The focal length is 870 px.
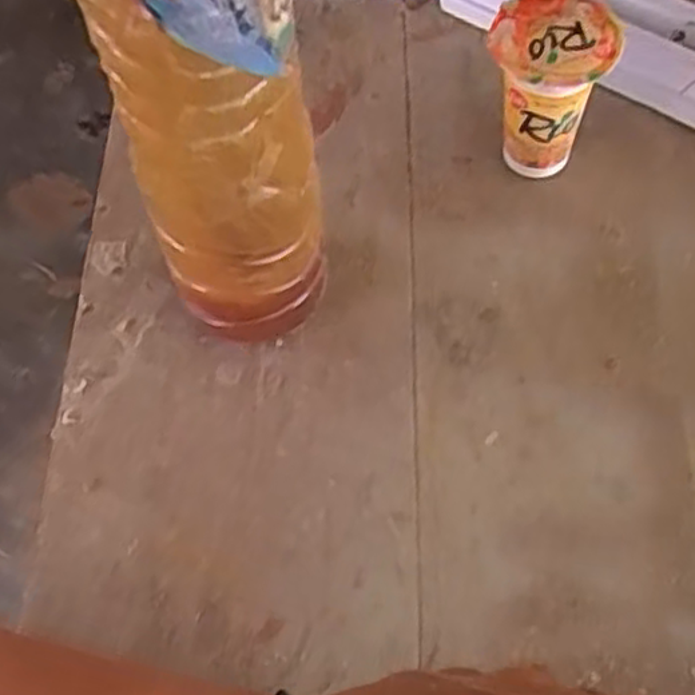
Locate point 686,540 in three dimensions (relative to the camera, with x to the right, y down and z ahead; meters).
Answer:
(0.178, 0.101, 0.450)

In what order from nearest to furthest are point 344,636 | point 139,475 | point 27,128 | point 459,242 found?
point 344,636, point 139,475, point 459,242, point 27,128

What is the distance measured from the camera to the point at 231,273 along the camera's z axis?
1.439 feet

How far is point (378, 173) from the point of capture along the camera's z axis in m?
0.589

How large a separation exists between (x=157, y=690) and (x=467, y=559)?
20.3cm

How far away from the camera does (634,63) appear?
1.899 ft

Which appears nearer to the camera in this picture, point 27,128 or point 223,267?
point 223,267

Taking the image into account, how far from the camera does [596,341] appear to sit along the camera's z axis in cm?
50.8

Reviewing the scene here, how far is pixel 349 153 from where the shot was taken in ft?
1.954

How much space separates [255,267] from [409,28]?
29.8cm

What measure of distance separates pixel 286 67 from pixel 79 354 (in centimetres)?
23.8

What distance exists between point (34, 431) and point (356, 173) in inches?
40.43

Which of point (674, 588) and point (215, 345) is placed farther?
point (215, 345)

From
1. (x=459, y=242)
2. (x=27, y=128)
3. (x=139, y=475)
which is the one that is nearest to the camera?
(x=139, y=475)

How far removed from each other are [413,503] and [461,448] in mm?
42

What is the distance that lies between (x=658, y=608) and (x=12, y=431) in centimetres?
122.6

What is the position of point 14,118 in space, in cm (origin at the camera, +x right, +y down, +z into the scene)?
(-67.0, -46.0, 179.0)

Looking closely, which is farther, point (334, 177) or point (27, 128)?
point (27, 128)

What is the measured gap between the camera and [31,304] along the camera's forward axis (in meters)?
1.545

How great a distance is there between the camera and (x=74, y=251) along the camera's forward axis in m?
1.575

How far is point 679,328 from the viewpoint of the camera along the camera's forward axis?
505 millimetres

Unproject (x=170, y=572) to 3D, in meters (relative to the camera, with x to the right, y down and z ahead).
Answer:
(-0.091, 0.116, 0.448)

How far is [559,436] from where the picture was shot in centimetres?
48.1
